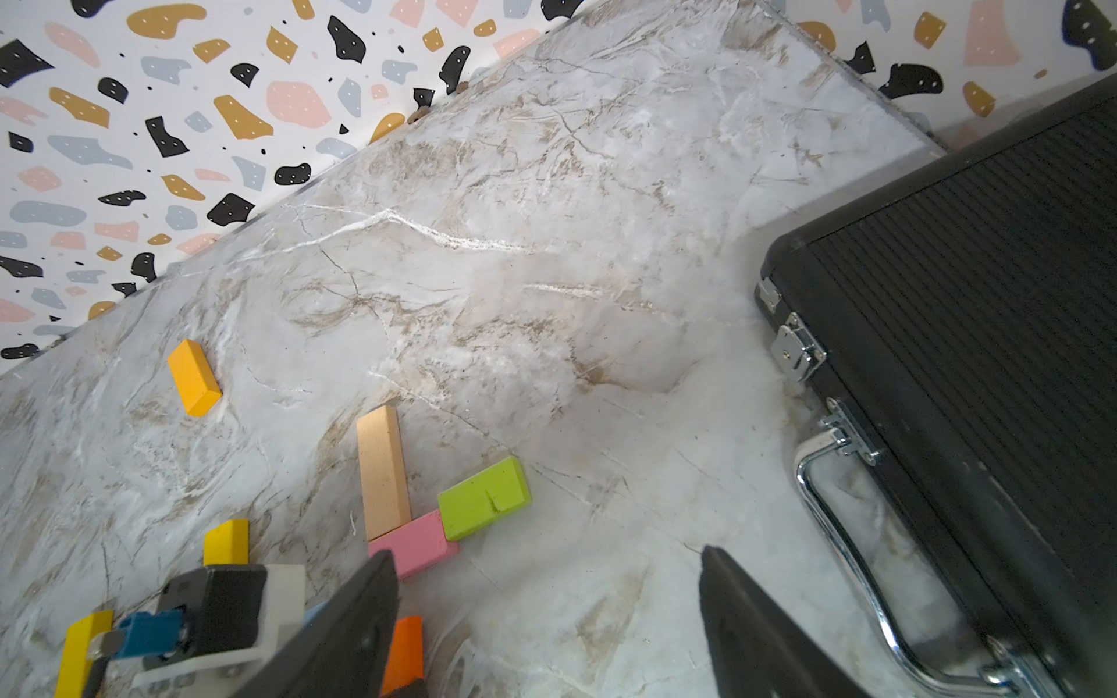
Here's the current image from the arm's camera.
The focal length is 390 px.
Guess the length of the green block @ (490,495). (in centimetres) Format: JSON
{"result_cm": 6.4}
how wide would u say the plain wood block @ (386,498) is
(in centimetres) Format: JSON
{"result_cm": 3.5}
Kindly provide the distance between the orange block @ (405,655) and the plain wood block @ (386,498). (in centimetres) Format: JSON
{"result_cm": 9.3}
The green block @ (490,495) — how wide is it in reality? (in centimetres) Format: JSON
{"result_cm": 3.2}
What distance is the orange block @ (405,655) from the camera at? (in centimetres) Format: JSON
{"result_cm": 24.1}
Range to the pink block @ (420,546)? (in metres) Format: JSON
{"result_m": 0.265}
